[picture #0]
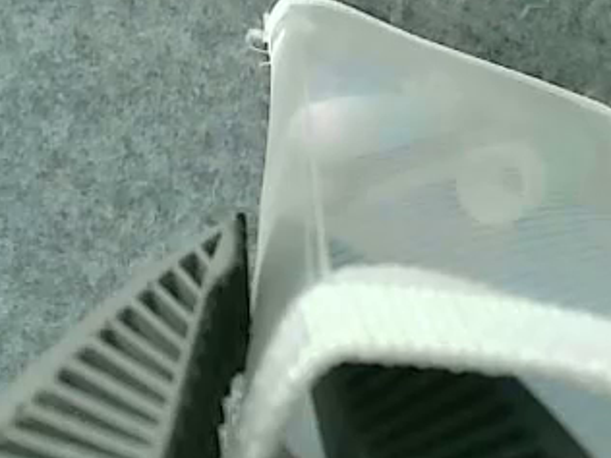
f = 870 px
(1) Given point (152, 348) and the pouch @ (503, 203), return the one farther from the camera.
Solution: pouch @ (503, 203)
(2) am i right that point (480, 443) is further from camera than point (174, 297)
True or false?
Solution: false
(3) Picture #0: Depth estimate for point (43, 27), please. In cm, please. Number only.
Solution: 26.8
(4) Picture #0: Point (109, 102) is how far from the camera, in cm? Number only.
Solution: 27.3
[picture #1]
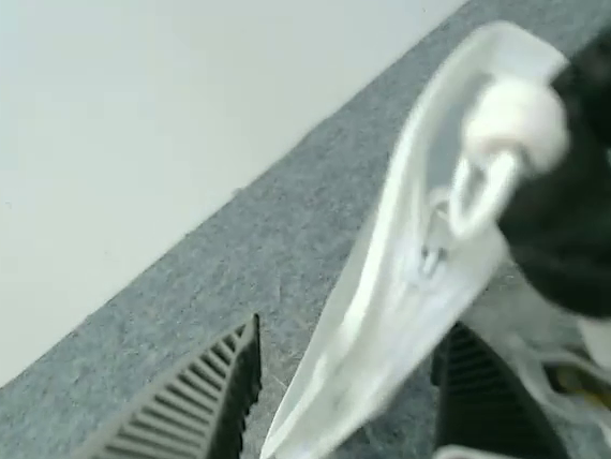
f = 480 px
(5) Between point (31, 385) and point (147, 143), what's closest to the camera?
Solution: point (31, 385)
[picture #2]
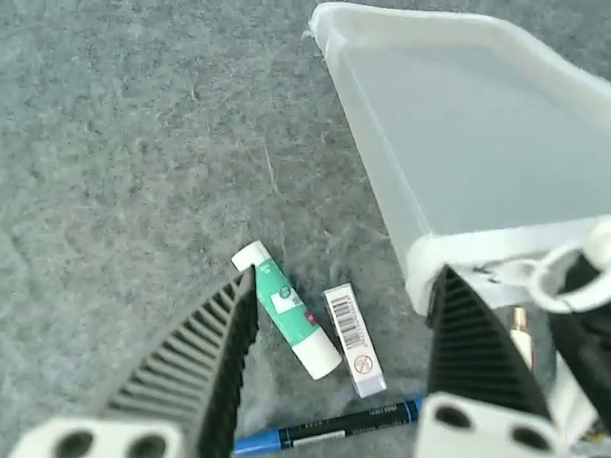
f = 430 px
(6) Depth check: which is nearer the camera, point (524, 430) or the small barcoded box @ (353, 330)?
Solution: point (524, 430)
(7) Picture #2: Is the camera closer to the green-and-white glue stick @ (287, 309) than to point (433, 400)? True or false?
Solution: false
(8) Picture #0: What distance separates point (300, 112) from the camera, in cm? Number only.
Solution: 27.1
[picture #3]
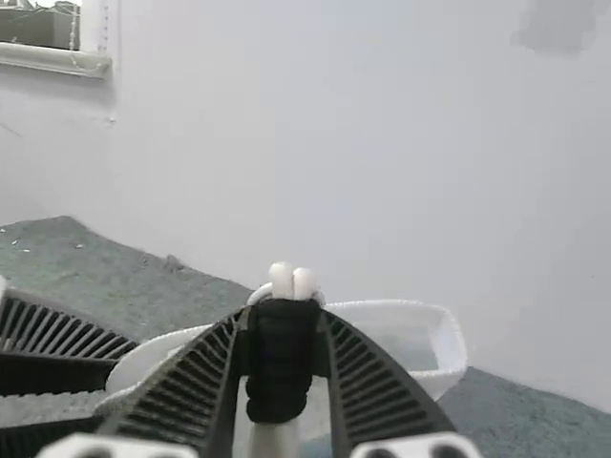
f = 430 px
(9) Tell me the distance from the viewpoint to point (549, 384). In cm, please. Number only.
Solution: 44.4
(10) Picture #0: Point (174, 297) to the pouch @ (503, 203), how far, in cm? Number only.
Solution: 17.9
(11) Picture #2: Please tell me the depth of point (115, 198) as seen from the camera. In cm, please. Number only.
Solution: 25.7
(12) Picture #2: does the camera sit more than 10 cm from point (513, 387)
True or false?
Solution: false
